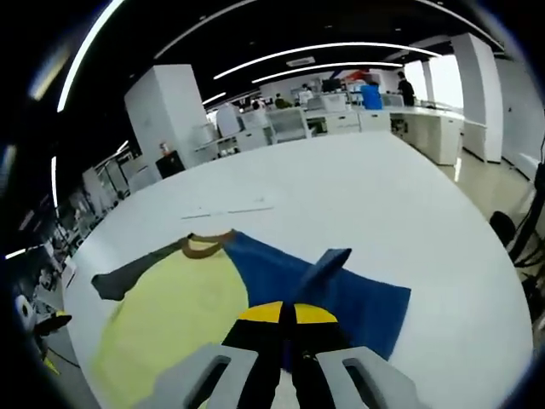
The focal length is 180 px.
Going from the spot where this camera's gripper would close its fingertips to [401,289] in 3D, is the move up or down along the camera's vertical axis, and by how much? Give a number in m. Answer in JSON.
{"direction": "down", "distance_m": 0.021}

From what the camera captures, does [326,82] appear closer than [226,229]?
No

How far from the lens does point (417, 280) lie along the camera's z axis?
162mm

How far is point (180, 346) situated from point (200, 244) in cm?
20.0

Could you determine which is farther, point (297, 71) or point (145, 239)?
point (297, 71)

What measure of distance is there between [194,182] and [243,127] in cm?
184.2

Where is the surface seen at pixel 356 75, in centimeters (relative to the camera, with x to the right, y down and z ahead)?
(219.1, -421.8, 373.5)

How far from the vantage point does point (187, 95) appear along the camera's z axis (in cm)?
234.2

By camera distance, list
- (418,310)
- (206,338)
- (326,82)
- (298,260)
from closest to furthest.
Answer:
(418,310) < (206,338) < (298,260) < (326,82)

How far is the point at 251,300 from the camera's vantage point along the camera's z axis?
198 millimetres

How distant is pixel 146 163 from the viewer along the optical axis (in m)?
2.54

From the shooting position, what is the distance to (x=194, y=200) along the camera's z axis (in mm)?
554

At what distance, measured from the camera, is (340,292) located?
17.0 centimetres

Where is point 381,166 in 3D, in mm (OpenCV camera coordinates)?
(263, -138, 415)

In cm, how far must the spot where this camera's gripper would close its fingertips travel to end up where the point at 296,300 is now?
1.7

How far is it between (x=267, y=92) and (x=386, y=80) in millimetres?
3747

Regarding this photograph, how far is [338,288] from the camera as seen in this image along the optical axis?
0.574 ft

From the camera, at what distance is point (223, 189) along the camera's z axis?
55.5cm

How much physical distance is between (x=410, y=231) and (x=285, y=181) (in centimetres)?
33.1

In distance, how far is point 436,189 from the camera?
27.9cm

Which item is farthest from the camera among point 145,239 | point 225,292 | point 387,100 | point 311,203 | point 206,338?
point 387,100

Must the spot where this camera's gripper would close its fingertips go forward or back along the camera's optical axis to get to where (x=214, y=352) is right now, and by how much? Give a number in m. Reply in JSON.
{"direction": "back", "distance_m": 0.076}

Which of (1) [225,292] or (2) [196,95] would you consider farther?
(2) [196,95]

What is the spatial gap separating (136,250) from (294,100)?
19.891ft

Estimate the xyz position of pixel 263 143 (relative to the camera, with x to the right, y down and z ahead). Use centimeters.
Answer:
(-23.1, -95.2, 214.7)

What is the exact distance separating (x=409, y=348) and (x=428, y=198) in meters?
0.28

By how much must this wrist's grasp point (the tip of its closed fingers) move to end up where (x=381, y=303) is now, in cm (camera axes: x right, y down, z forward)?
(8.8, 2.9, 1.8)
